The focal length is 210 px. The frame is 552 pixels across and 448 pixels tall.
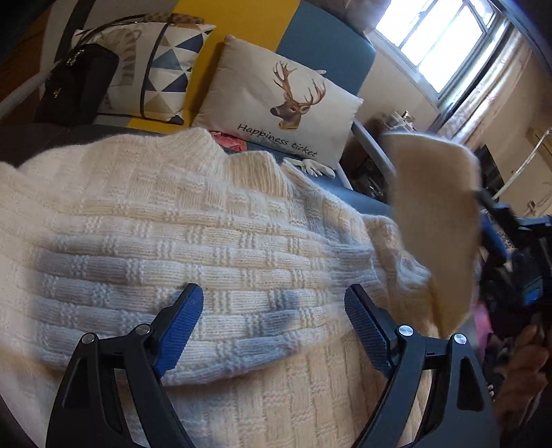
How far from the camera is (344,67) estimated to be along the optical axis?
571mm

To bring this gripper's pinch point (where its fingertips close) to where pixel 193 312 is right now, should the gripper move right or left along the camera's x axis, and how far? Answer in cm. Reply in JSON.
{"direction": "left", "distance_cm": 3.9}

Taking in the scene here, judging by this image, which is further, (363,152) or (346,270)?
(363,152)

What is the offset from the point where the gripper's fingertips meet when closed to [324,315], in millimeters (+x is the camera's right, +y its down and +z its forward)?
(40, 30, 18)

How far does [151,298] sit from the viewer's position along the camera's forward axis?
0.099 meters

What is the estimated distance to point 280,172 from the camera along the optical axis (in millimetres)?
205

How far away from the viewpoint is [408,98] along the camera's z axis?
0.889 metres

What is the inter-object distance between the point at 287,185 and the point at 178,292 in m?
0.146

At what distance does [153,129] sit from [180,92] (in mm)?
129

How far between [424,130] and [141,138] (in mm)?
1596

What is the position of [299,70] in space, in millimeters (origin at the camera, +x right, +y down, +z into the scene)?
(82, -475, 497)

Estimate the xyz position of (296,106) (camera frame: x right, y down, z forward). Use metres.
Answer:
(0.071, -0.356, 0.534)

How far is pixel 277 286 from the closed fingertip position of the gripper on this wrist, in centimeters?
1.7

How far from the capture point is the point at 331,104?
22.31 inches

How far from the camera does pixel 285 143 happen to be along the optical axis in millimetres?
612

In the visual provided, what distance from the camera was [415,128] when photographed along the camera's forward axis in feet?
3.418

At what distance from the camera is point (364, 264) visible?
0.642 feet

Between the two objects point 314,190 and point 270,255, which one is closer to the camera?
point 270,255

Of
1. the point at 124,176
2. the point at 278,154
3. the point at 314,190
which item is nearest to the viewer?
the point at 124,176

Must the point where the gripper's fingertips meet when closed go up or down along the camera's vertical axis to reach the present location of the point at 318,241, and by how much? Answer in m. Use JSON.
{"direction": "up", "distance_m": 0.024}

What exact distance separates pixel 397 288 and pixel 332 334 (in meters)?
0.112

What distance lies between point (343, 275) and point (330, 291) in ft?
0.076

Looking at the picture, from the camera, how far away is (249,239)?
6.32 inches

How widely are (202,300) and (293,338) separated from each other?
6.3 cm

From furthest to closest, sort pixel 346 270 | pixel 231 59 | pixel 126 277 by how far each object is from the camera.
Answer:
pixel 231 59
pixel 346 270
pixel 126 277

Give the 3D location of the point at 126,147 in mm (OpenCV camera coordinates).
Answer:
(-123, -69, 138)

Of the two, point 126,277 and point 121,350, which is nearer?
point 121,350
